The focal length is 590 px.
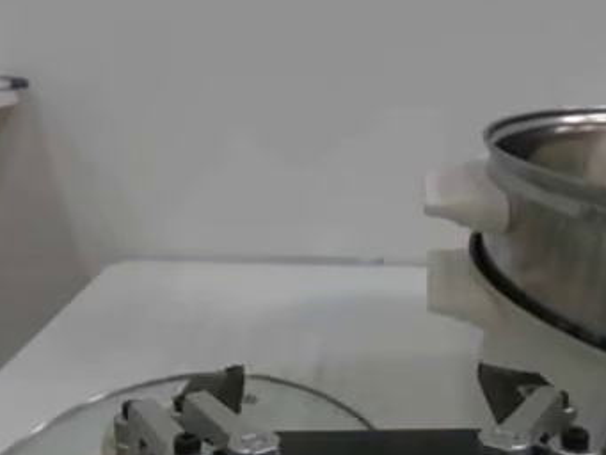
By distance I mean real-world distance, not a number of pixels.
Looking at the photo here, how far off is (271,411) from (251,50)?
0.39 metres

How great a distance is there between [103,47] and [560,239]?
1.858 feet

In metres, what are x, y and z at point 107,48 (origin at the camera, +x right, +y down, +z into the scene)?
(-0.218, -0.199, 0.667)

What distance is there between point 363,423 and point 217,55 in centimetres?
42.8

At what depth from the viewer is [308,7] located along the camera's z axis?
62.7 cm

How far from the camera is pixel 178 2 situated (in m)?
0.64

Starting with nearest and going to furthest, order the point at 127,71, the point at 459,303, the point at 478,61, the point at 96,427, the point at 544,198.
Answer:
1. the point at 544,198
2. the point at 459,303
3. the point at 96,427
4. the point at 478,61
5. the point at 127,71

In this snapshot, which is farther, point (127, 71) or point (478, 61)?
point (127, 71)

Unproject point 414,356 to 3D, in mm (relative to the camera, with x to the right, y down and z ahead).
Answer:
(101, 116, 520)

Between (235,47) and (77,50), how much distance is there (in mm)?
181

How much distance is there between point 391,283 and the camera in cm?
66.1

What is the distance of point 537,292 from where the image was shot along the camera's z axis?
288 millimetres

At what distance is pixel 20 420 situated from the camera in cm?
45.4

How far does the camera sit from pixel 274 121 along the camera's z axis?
673 mm

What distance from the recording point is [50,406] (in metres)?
0.47

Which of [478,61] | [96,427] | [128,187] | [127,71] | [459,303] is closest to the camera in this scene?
[459,303]

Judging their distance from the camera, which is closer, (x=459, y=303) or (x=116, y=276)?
(x=459, y=303)

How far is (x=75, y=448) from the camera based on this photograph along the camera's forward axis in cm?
41.9

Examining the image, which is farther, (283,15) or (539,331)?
(283,15)

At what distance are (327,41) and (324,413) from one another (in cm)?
39.4

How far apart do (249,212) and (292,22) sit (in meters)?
0.22

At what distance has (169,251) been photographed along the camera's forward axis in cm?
74.1

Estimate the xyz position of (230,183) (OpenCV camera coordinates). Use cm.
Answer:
(-8.6, -5.2, 70.4)
